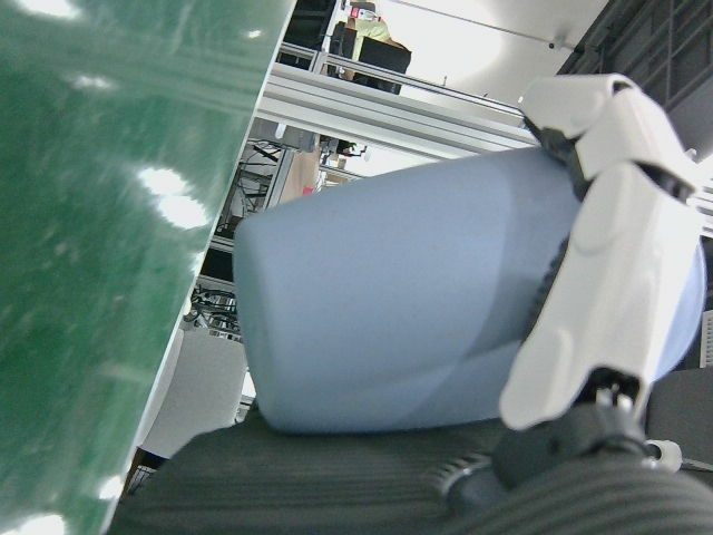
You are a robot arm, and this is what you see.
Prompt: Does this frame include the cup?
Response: Yes.

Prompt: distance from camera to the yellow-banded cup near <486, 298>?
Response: I don't see any yellow-banded cup in this image.

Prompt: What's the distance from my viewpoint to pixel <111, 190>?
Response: 18.3 centimeters.

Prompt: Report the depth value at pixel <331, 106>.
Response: 59.4 centimeters.

